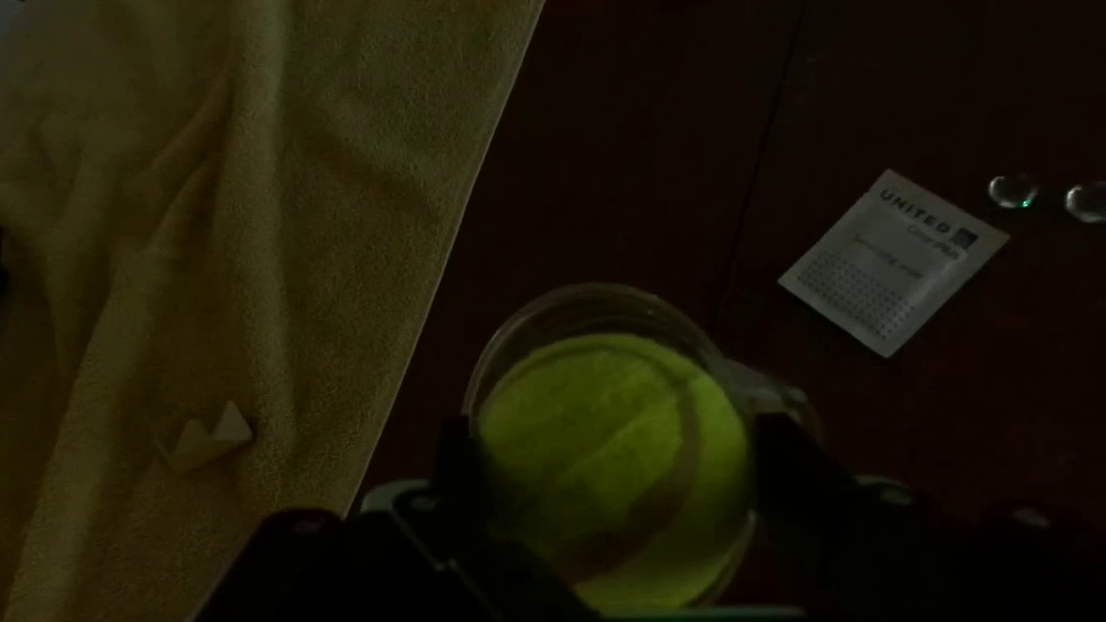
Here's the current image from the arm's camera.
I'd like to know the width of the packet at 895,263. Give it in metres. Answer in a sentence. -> The real width of the packet at 895,263 is roughly 0.080 m.
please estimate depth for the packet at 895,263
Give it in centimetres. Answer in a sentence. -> The packet at 895,263 has a depth from the camera of 34.5 cm.
